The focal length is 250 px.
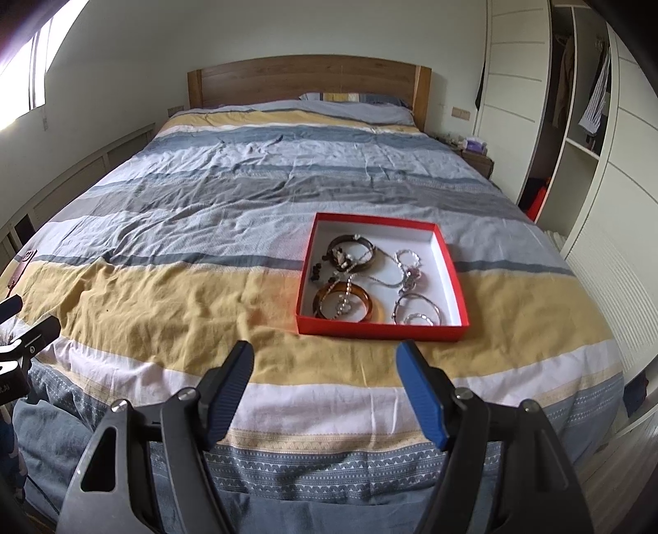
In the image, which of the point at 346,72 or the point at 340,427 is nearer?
the point at 340,427

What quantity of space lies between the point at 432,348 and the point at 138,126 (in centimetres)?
243.2

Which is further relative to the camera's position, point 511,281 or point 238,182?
point 238,182

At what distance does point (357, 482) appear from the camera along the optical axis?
163 millimetres

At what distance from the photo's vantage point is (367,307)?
31.4 cm

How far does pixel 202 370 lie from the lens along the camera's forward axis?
241mm

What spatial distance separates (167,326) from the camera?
0.859 ft

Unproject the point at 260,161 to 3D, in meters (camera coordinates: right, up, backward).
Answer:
(-0.203, 0.361, -0.716)

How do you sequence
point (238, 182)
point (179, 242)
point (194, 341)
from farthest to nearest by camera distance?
point (238, 182) > point (179, 242) > point (194, 341)

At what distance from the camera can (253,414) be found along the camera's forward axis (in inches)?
8.09

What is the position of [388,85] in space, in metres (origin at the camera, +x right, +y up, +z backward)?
(0.460, 1.389, -1.403)

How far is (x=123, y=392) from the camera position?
0.19 meters

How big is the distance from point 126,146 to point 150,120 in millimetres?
395

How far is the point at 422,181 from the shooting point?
2.119 feet

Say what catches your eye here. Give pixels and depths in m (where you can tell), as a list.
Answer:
- bed (255, 197): 0.521 m
- nightstand (477, 158): 1.431 m
- wooden headboard (309, 78): 1.399 m
- amber bangle (344, 306)
- dark bangle (352, 249)
- white wardrobe (592, 136)

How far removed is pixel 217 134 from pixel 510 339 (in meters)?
1.42

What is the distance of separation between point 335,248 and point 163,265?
28.4 centimetres

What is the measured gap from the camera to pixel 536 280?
343mm
